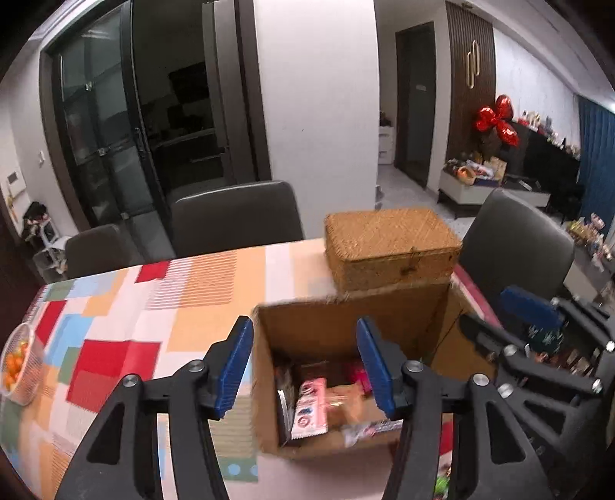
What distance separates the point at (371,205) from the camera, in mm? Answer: The point at (371,205) sits about 1425 mm away.
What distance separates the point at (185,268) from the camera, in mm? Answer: The point at (185,268) sits about 528 mm away.
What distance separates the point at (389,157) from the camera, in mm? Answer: The point at (389,157) sits about 3166 mm away.
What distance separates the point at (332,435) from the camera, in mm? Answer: The point at (332,435) sits about 240 mm away.
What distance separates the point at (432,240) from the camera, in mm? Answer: The point at (432,240) sits about 397 mm away.
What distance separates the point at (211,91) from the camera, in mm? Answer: The point at (211,91) sits about 1053 mm away.
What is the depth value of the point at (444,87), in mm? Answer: The depth is 1559 mm.
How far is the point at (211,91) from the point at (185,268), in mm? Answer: I get 1181 mm.
